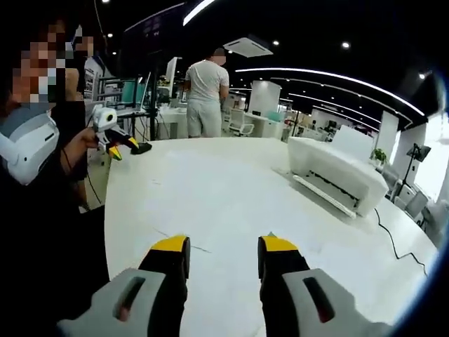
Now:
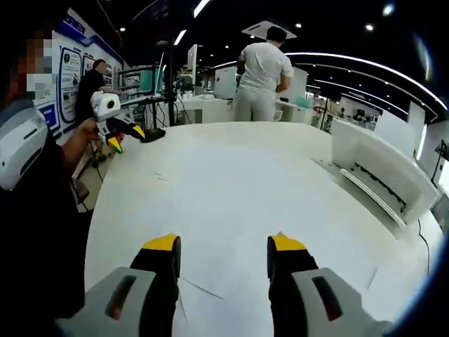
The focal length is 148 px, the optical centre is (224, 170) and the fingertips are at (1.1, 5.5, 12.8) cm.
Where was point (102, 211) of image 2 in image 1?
[112, 212]
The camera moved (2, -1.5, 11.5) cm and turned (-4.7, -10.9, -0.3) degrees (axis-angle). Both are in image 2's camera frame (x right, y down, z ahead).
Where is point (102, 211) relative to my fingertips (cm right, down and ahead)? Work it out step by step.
Same point in image 1: (112, 212)
Lens distortion: too large to triangulate
Depth by eye ≈ 18.3 cm
Right of the camera ≈ -21.1 cm
Down from the camera ≈ 7.1 cm
From the fingertips = (right, down, depth) - fingertips = (-21.1, 7.1, 18.3) - (1.1, 5.5, 12.8) = (-22.2, 1.6, 5.5) cm
Is that point where the fingertips would close? no
